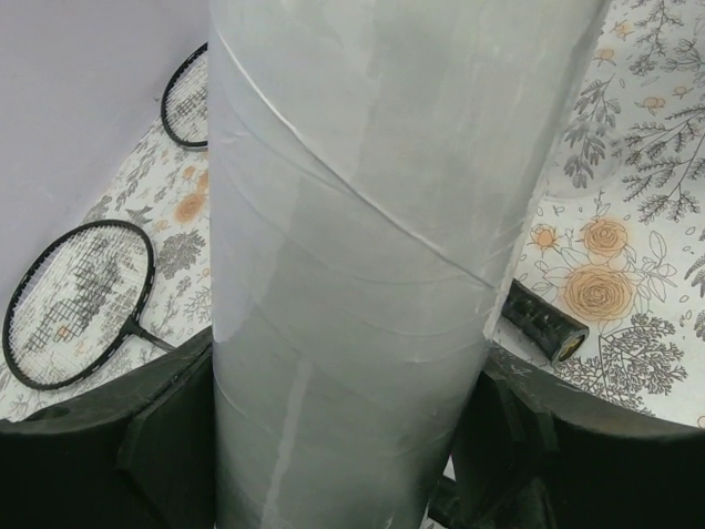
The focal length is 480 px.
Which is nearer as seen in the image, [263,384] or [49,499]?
[49,499]

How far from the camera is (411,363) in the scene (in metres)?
0.08

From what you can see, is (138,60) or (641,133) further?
(138,60)

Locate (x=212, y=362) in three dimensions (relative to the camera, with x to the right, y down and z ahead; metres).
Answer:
(-0.031, 0.022, 0.106)

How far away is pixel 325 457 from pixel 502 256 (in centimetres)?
4.8

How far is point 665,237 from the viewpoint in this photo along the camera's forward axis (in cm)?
30.0

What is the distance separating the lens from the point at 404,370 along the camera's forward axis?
0.259 feet

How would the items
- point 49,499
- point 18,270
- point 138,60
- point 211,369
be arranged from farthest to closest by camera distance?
point 138,60, point 18,270, point 211,369, point 49,499

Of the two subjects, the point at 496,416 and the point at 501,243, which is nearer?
the point at 501,243

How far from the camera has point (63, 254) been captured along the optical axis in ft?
1.92

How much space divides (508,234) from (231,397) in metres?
0.06

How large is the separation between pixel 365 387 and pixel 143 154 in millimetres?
632

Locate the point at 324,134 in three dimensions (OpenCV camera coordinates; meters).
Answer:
(-0.004, -0.017, 0.061)

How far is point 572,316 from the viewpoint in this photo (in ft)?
0.99

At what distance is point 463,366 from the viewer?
8.8cm

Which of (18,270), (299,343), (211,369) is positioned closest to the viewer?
(299,343)

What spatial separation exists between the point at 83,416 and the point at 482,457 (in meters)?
0.08

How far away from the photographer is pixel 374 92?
0.191 ft

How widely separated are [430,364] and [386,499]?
0.112ft

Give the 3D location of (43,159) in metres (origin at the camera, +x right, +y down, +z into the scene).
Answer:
(-0.378, -0.129, 0.580)

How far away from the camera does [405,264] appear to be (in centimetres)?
6.9

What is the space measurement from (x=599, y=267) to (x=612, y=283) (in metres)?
0.01

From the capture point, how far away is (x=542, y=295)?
1.036ft
